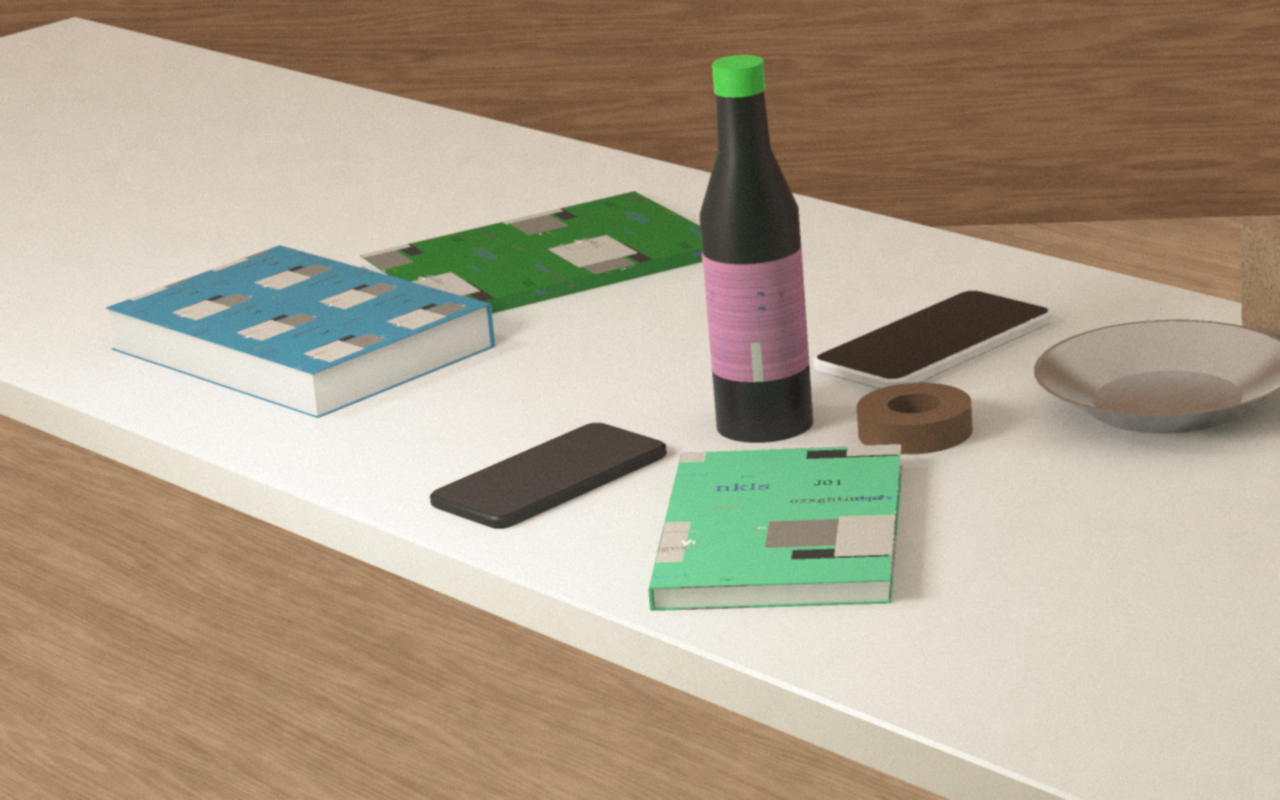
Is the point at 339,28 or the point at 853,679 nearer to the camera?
the point at 853,679

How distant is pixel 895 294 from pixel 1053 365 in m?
0.224

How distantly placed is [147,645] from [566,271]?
1.572 metres

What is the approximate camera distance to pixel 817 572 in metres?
1.838

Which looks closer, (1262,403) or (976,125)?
(1262,403)

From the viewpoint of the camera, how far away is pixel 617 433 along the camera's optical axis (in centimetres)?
206.7

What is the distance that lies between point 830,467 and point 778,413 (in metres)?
0.086

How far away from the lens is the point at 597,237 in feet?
7.929

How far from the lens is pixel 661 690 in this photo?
3.583 m

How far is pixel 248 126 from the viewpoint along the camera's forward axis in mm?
2793

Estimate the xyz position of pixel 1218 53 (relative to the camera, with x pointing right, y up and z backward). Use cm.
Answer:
(81.6, 48.9, -477.4)

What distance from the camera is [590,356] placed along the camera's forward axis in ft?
7.284

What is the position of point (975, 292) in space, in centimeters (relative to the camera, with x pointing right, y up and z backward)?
(22.3, 7.1, -224.9)

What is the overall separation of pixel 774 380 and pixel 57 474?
241.0cm

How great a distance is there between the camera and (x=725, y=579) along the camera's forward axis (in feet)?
6.034

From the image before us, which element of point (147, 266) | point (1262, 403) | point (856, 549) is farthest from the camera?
point (147, 266)

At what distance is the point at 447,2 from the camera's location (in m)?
4.905
